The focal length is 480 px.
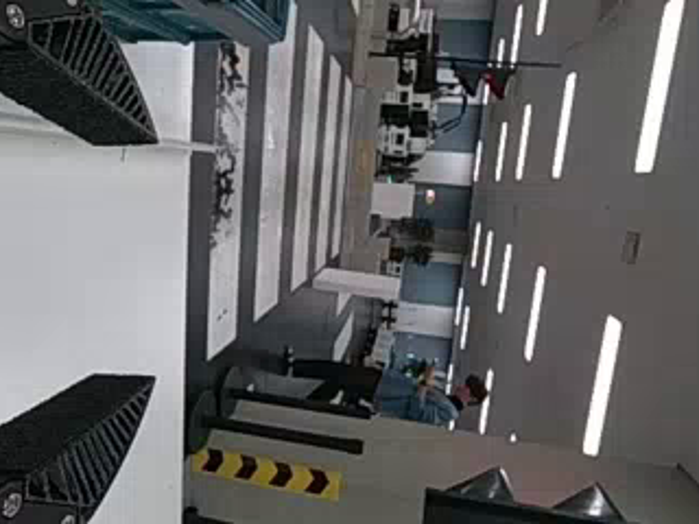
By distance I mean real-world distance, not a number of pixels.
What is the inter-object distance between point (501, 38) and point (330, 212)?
8618 mm

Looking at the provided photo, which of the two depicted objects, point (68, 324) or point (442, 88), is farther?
point (442, 88)

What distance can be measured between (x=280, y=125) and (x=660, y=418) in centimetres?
315.3

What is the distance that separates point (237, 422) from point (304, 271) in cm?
233.8

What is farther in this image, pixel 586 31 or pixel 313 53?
pixel 586 31

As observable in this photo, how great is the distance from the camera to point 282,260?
3.77 m

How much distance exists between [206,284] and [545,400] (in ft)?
14.68

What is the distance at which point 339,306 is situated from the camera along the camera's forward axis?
707.1cm

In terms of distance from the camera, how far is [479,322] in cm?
1046.7

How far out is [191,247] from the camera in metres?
2.20

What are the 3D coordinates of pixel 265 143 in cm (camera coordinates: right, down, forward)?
(-55.5, -78.0, 307.1)

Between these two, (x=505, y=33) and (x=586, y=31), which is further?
(x=505, y=33)

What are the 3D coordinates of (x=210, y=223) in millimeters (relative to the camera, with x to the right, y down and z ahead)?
(-713, -196, 2389)

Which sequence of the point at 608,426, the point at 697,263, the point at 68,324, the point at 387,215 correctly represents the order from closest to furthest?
the point at 68,324 → the point at 697,263 → the point at 608,426 → the point at 387,215

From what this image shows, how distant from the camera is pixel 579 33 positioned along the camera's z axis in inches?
226.25

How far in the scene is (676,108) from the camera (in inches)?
132.39

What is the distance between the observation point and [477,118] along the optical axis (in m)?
13.69

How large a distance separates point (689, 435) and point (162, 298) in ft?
10.65

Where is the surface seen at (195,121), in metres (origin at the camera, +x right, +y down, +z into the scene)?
(-0.704, -0.643, 2.114)

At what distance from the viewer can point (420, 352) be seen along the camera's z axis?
48.544 ft

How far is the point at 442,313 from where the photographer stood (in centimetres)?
1466.4

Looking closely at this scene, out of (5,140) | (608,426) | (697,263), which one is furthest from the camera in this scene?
(608,426)

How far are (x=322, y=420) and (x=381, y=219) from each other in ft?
22.72
